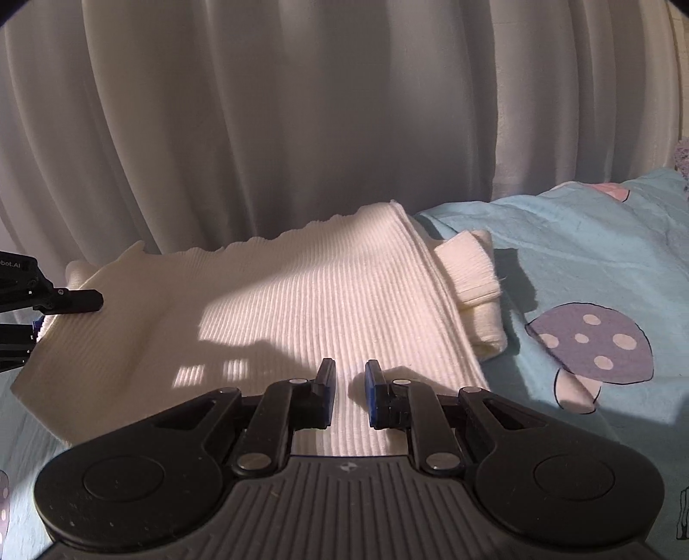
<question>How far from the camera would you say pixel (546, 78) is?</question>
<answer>It's roughly 28.2 cm from the lens.</answer>
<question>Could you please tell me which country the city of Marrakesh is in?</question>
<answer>Morocco</answer>
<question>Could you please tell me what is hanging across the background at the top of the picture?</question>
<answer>It is a greyish curtain hanging in soft vertical folds.</answer>
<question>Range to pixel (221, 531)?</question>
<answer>3.7 cm, roughly.</answer>
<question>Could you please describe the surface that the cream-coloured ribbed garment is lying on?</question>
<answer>It is lying on light blue fabric with a printed pattern, which looks like bedding.</answer>
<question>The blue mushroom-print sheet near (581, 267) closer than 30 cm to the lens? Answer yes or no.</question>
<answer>yes</answer>
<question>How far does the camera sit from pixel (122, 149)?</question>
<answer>Approximately 30.3 cm.</answer>
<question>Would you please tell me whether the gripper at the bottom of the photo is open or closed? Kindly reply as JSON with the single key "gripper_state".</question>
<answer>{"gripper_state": "open"}</answer>
